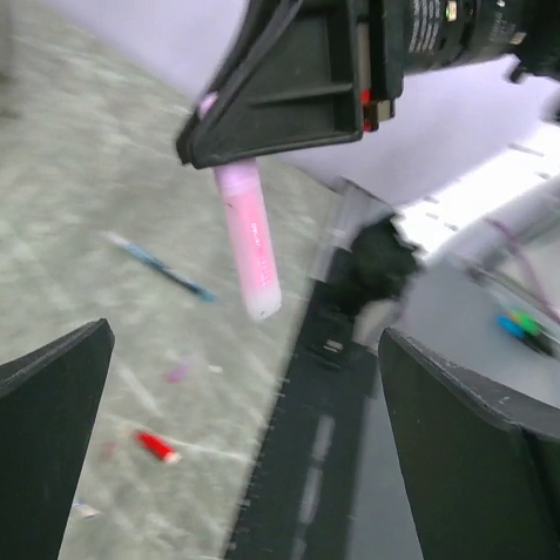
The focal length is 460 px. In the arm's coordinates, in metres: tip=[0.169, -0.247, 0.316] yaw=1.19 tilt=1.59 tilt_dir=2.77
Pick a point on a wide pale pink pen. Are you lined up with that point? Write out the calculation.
Wide pale pink pen: pixel (248, 237)
Where the gripper would land, going straight down: (87, 527)
Offset right in the picture ≈ 0.015 m
Offset up in the picture ≈ 0.089 m
Picture right, in the arm's axes = (cos(yaw), sin(yaw)) = (cos(1.19), sin(1.19)) = (0.372, 0.928)
Picture up, in the arm's axes = (-sin(yaw), cos(yaw)) = (-0.928, 0.372)
Move = offset right · picture right + offset up · picture up = 0.015 · (0.372, 0.928) + 0.089 · (-0.928, 0.372) = (-0.077, 0.047) m
Target = tip + move = (0.169, -0.247) + (-0.077, 0.047) = (0.092, -0.200) m
Distance to move = √((-0.077)² + 0.047²) = 0.090 m
Lined up (within 0.02 m)? 0.090 ≥ 0.02, so no
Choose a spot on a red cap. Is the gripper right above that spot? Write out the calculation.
Red cap: pixel (157, 445)
Where the gripper would land, going straight down: (87, 527)
Offset right in the picture ≈ 0.042 m
Offset up in the picture ≈ 0.070 m
Picture right, in the arm's axes = (cos(yaw), sin(yaw)) = (cos(1.19), sin(1.19)) = (0.372, 0.928)
Picture up, in the arm's axes = (-sin(yaw), cos(yaw)) = (-0.928, 0.372)
Move = offset right · picture right + offset up · picture up = 0.042 · (0.372, 0.928) + 0.070 · (-0.928, 0.372) = (-0.049, 0.065) m
Target = tip + move = (0.169, -0.247) + (-0.049, 0.065) = (0.120, -0.182) m
Distance to move = √((-0.049)² + 0.065²) = 0.081 m
Lined up (within 0.02 m)? 0.081 ≥ 0.02, so no
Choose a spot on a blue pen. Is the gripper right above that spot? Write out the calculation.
Blue pen: pixel (160, 267)
Where the gripper would land, going straight down: (87, 527)
Offset right in the picture ≈ 0.012 m
Offset up in the picture ≈ 0.272 m
Picture right, in the arm's axes = (cos(yaw), sin(yaw)) = (cos(1.19), sin(1.19)) = (0.372, 0.928)
Picture up, in the arm's axes = (-sin(yaw), cos(yaw)) = (-0.928, 0.372)
Move = offset right · picture right + offset up · picture up = 0.012 · (0.372, 0.928) + 0.272 · (-0.928, 0.372) = (-0.248, 0.112) m
Target = tip + move = (0.169, -0.247) + (-0.248, 0.112) = (-0.079, -0.135) m
Distance to move = √((-0.248)² + 0.112²) = 0.272 m
Lined up (within 0.02 m)? 0.272 ≥ 0.02, so no
